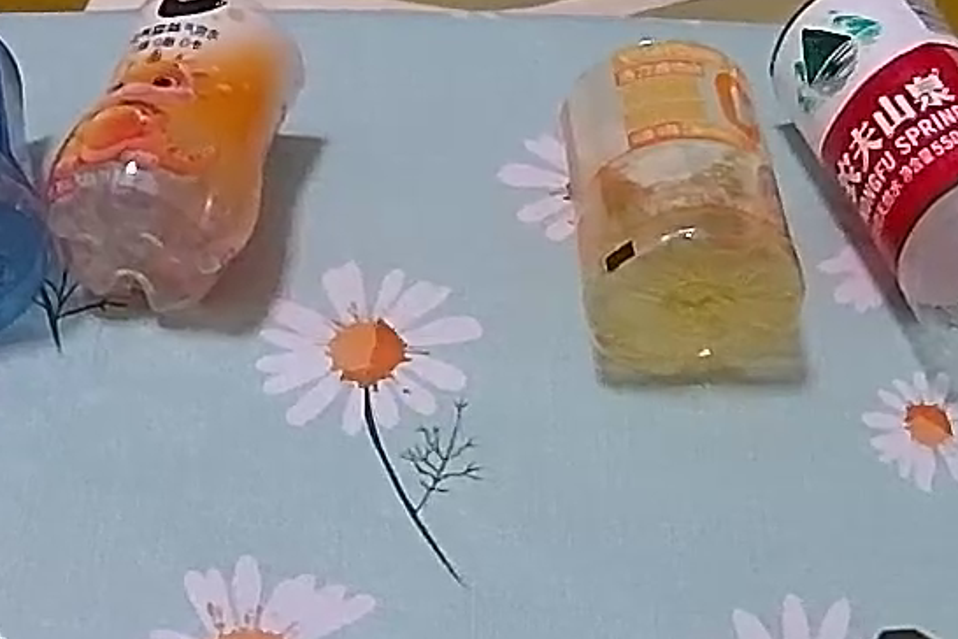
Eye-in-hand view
> Suppose the picture is rotated 270 degrees counterclockwise. Is the orange cartoon cup seen at <171, 158> then in the top or bottom half?
top
> To move the light-blue daisy cloth seen at <95, 483> away from the middle of the image, do I slide it left or right?
left
